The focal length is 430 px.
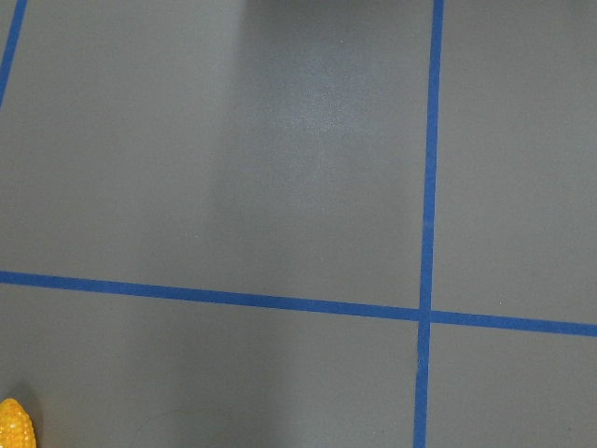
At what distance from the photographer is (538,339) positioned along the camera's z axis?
364 millimetres

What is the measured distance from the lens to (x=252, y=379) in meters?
0.35

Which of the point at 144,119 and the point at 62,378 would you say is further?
the point at 144,119

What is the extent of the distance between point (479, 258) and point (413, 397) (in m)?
0.13

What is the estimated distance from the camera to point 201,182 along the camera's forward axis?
15.02 inches

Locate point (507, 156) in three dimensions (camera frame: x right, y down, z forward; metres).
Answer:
(0.190, -0.060, 0.391)

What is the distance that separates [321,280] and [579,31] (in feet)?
1.14

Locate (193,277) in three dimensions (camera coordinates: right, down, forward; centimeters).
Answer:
(-9.0, 4.7, 36.7)

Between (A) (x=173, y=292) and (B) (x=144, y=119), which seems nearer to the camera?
(A) (x=173, y=292)

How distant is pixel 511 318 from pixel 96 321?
0.35m

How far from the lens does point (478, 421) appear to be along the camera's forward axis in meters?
0.35

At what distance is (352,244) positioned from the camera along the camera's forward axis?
37.5cm

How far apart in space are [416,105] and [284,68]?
127 mm

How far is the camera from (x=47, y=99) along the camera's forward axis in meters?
0.39

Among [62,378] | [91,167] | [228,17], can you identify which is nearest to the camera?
[62,378]

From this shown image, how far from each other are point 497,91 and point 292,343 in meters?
0.30

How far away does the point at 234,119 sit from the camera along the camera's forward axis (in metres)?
0.39

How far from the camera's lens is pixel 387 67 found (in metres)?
0.40

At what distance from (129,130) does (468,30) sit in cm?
33.2

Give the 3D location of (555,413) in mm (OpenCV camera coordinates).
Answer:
(213, 158, 355)

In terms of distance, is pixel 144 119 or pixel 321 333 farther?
pixel 144 119

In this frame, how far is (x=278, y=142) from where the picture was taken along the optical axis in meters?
0.39

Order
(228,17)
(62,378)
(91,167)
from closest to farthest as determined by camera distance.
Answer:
(62,378)
(91,167)
(228,17)
